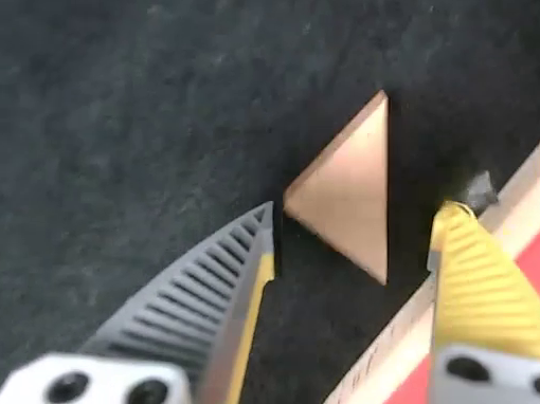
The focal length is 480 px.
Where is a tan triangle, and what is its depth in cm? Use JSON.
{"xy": [336, 197], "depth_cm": 12.0}
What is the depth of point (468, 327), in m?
0.085
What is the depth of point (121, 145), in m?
0.115
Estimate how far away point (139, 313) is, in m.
0.088
